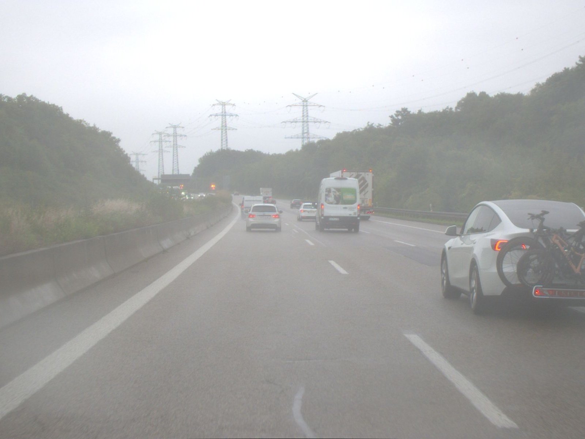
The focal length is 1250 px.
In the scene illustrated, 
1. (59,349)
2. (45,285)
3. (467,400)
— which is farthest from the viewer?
(45,285)

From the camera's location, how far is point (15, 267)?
15154 mm

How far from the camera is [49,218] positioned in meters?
22.4

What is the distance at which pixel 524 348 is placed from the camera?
15146 mm

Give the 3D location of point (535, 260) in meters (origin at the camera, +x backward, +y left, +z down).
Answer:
(-14.71, -2.85, 0.48)

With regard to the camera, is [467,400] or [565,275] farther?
[565,275]

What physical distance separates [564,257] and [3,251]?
22.0 ft

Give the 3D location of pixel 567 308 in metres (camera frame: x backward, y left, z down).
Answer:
(-14.37, -3.15, 1.01)

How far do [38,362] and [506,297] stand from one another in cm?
568

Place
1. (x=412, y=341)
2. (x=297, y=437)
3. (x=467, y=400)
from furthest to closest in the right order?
1. (x=412, y=341)
2. (x=467, y=400)
3. (x=297, y=437)

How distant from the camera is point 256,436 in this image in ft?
27.1

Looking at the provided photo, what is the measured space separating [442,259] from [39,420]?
744cm

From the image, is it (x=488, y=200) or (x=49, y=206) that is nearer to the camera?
(x=488, y=200)

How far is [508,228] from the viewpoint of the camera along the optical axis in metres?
14.9

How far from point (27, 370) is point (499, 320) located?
20.1ft

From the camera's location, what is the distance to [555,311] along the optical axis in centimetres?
1499

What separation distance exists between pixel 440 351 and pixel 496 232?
7.72ft

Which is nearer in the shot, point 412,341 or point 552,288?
point 412,341

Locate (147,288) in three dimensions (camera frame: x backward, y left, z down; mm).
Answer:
(-22106, 2568, 1209)

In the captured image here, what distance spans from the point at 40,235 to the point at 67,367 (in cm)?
786

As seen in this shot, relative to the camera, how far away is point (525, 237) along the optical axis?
1563cm

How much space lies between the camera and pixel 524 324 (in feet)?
49.2

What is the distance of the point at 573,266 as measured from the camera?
49.2 feet
